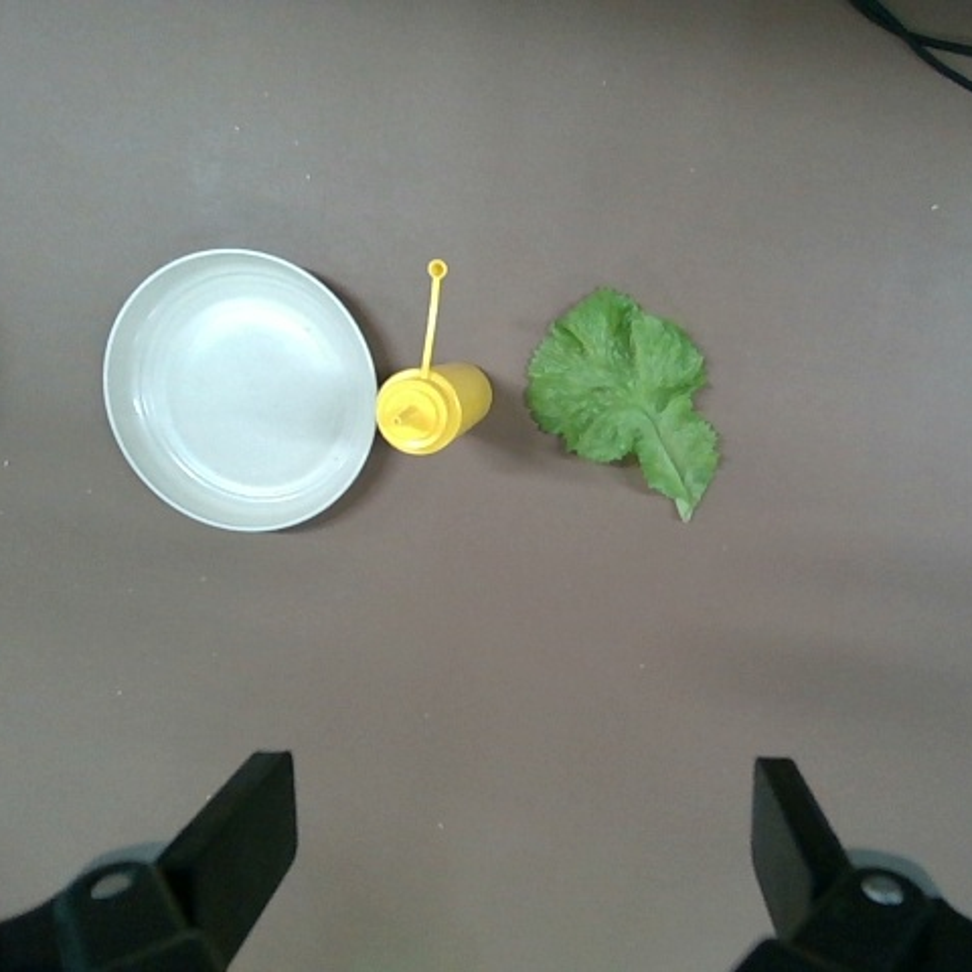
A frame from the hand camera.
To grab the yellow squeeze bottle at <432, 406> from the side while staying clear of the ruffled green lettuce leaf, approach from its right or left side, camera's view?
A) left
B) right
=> A)
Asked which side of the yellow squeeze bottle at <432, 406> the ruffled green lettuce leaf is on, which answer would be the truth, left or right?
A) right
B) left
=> A)
